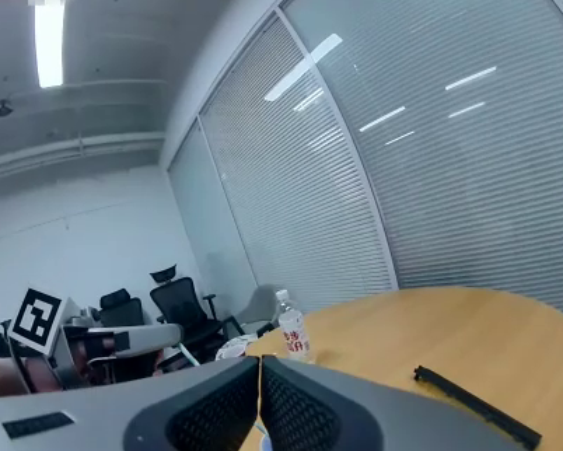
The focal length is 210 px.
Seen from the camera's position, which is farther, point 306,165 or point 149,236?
point 149,236

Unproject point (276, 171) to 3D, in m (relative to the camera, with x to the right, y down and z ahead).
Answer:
(-0.028, -0.327, 1.277)

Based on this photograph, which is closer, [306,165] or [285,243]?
[306,165]

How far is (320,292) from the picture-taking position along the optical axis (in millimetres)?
1237

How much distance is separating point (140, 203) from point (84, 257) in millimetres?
912

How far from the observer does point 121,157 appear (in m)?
2.28

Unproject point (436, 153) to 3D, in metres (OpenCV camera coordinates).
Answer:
(0.583, -0.285, 0.706)

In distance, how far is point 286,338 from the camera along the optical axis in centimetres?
49.4

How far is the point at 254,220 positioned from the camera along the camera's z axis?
1.52 meters

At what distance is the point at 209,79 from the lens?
151.0cm

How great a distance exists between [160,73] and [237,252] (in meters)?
2.32

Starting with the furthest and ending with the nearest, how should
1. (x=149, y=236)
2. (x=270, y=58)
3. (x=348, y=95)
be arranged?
(x=149, y=236), (x=270, y=58), (x=348, y=95)

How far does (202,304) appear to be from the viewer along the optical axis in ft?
7.74

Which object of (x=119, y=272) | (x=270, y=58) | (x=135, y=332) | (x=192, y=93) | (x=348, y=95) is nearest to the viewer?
(x=135, y=332)

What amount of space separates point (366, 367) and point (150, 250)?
2.54m

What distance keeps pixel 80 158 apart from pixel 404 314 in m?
3.37

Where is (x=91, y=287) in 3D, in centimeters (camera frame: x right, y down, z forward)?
(-209.5, 63.1, 175.7)

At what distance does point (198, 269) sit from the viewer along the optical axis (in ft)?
8.18

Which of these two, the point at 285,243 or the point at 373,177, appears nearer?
the point at 373,177

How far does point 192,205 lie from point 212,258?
61.6 centimetres

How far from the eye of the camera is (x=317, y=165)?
1.08 m

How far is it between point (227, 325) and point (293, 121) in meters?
1.46

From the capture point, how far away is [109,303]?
68.55 inches
